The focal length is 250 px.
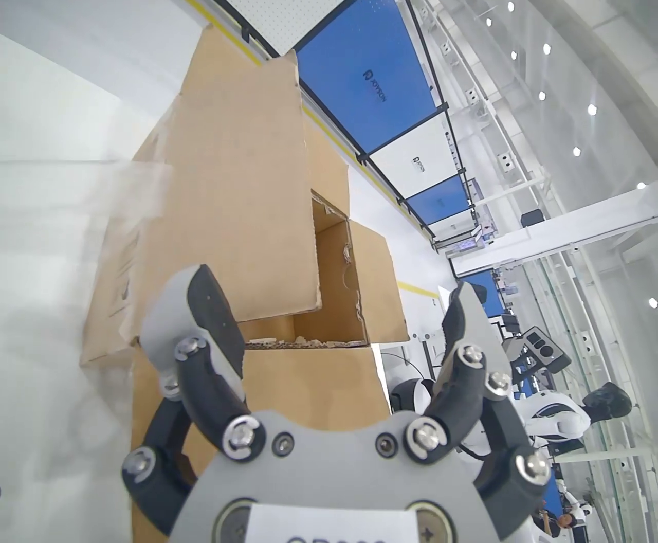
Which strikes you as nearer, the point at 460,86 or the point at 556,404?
the point at 556,404

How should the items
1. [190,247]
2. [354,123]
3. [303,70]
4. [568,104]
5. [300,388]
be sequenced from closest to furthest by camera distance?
[190,247]
[300,388]
[303,70]
[354,123]
[568,104]

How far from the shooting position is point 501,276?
19.805 feet

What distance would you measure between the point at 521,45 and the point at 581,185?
130.85 inches

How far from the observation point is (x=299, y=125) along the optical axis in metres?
0.166

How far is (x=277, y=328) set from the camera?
0.434m

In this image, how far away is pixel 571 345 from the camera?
544.2cm

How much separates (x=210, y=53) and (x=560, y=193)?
7.103m

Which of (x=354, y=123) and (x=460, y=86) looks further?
(x=460, y=86)

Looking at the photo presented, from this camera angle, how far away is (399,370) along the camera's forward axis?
2194mm

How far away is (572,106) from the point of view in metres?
4.408

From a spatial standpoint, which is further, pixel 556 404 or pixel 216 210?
pixel 556 404

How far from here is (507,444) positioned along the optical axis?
6.7cm

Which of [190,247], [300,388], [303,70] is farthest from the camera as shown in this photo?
[303,70]

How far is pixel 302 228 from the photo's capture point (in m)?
0.143

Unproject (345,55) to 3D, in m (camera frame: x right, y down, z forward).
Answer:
(0.080, -1.831, 2.004)

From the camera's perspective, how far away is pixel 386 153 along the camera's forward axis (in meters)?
3.196

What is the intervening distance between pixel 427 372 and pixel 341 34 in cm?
336.4

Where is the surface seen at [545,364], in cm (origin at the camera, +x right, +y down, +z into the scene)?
(31.0, 13.8, 34.8)

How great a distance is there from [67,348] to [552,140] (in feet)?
25.300

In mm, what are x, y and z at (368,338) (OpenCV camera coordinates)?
(52, 104, 380)

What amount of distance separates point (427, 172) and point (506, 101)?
4.230 meters

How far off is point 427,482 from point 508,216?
7.110 meters
